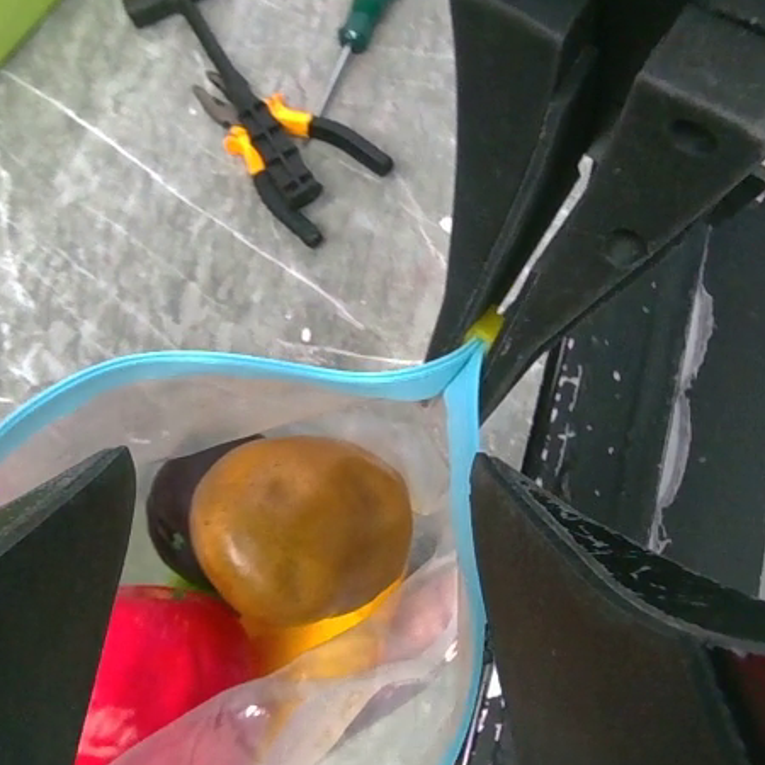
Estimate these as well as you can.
How much approach distance remains between the fingertips and the blue-green zipper at column 192, row 368 in cm? It's 3.6 cm.
Quick one: fingertip distance to the green-handled screwdriver at column 362, row 12 in cm? 39.8 cm from the fingertips.
How far left or right of the fingertips is the blue-green zipper at column 192, row 368 in cm? It's 2.8 cm to the left.
From the tips of the fingers, how far is it to the brown pear at column 301, row 522 in cm? The gap is 7.2 cm.
